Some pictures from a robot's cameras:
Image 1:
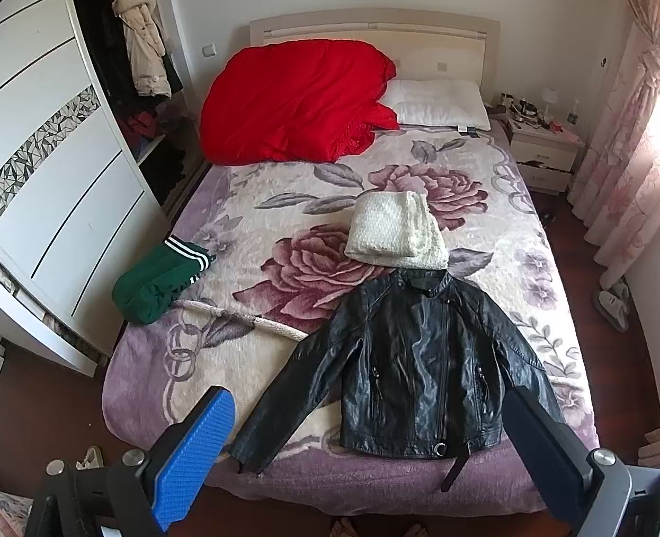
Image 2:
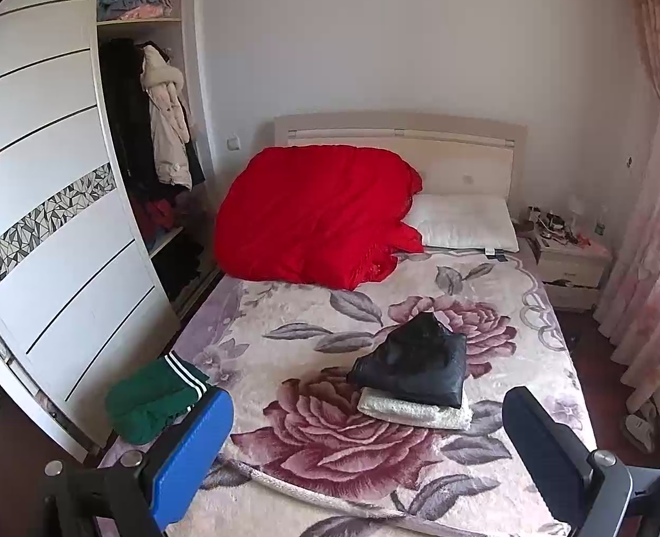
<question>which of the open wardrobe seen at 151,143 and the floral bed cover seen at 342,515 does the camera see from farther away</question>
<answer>I'd go with the open wardrobe.</answer>
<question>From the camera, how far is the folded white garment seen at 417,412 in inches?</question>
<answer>It's 22.6 inches away.</answer>
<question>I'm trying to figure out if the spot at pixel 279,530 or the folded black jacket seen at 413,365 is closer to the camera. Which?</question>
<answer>Looks like the spot at pixel 279,530.</answer>
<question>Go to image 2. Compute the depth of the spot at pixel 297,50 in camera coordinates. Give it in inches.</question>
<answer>Somewhere near 47.7 inches.</answer>
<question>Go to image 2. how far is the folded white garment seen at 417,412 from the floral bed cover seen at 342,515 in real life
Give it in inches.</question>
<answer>Close to 9.8 inches.</answer>
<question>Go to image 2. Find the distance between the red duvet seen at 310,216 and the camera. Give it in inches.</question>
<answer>Roughly 43.7 inches from the viewpoint.</answer>
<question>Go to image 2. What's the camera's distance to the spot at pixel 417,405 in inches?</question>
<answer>Estimated at 23.0 inches.</answer>
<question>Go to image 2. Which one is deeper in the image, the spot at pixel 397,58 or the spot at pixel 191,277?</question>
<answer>My answer is the spot at pixel 191,277.</answer>
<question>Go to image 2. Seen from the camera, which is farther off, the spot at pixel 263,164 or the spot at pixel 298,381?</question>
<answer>The more distant is the spot at pixel 263,164.</answer>
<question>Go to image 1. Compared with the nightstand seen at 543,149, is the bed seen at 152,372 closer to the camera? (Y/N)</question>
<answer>Y</answer>
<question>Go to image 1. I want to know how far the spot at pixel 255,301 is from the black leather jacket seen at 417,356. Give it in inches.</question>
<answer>The distance is about 17.6 inches.</answer>
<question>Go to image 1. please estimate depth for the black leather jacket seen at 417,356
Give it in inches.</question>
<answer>27.2 inches from the camera.</answer>
